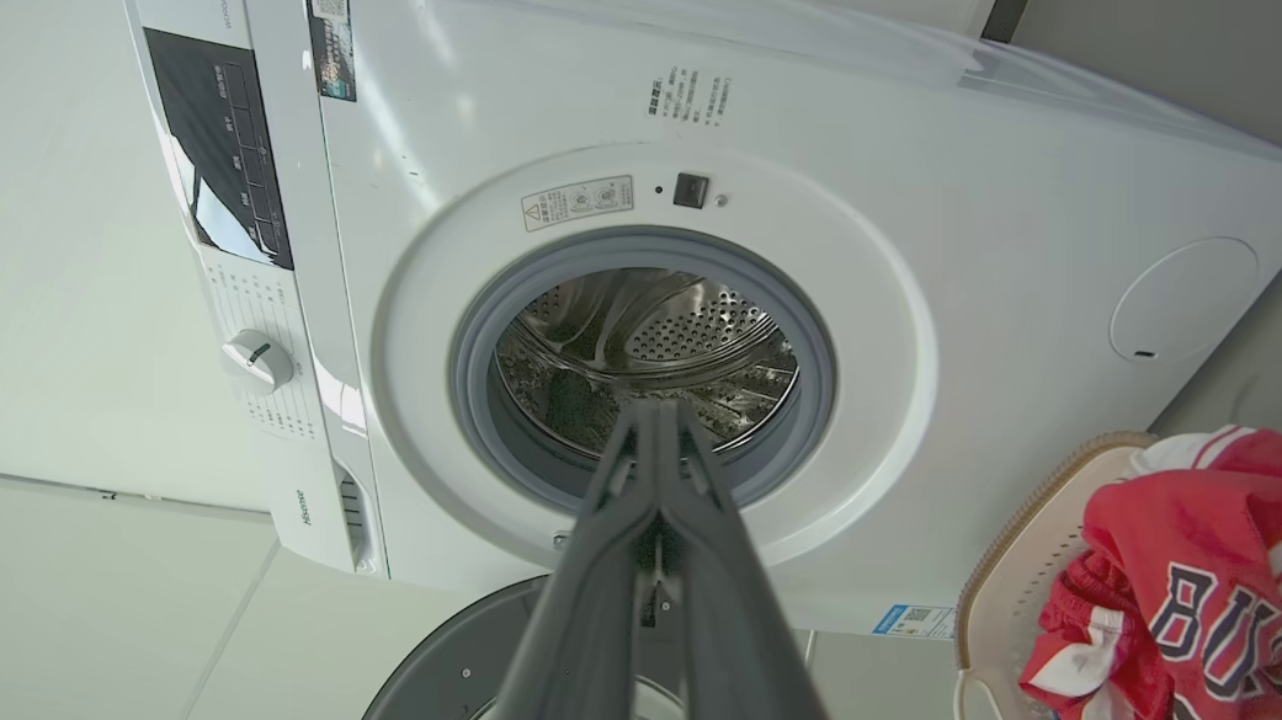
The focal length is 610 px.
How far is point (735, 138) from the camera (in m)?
0.38
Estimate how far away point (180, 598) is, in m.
1.33
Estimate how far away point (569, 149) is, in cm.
39.2
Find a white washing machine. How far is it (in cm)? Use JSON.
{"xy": [580, 185], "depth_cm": 42.5}
